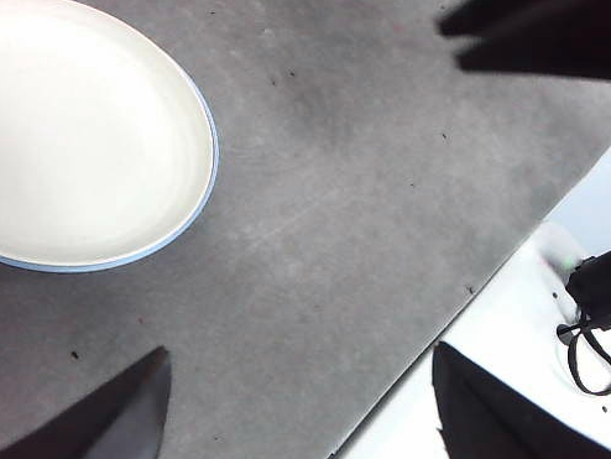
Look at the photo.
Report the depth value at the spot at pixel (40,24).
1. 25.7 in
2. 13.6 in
2
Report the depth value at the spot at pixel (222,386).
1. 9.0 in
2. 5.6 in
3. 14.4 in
3
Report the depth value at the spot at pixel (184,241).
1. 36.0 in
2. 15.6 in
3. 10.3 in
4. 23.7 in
2
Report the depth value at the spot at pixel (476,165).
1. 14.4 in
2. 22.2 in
2
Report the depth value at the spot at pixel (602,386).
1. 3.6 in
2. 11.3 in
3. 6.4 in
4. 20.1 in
4
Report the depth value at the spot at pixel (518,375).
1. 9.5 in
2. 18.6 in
2
